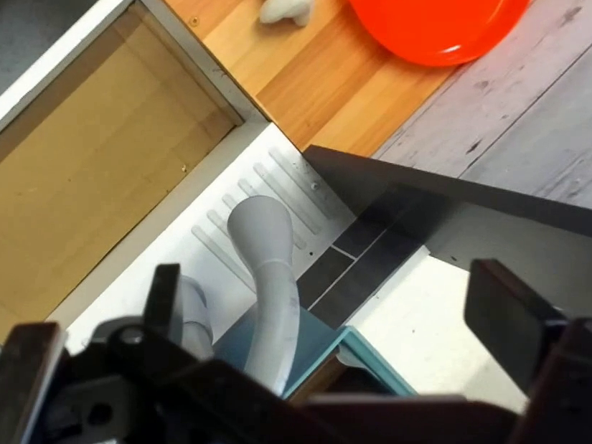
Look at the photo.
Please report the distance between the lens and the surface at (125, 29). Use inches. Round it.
18 in.
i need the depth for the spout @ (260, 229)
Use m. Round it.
0.30 m.
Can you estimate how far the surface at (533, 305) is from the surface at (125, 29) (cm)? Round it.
43 cm.
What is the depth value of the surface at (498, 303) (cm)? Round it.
15 cm.
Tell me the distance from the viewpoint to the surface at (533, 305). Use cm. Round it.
14 cm.
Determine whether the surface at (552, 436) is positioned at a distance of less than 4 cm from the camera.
Nope.
